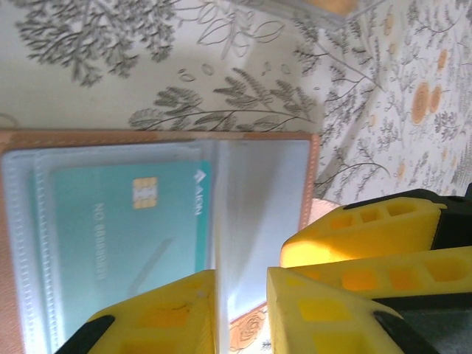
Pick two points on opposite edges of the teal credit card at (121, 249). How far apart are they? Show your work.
Real span ≈ 6.0 cm
Edge pixels: (57, 253), (207, 244)
Apparent span = √((207 - 57)² + (253 - 244)²) = 150 px
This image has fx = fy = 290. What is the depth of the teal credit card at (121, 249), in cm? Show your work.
Distance from the camera = focal length × real span / apparent span = 290 × 6.0 / 150 = 11.6 cm
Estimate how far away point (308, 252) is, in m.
0.120
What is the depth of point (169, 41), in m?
0.105
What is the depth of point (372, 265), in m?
0.090
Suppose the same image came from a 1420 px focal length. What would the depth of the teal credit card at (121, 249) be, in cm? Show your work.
Distance from the camera = focal length × real span / apparent span = 1420 × 6.0 / 150 = 56.8 cm
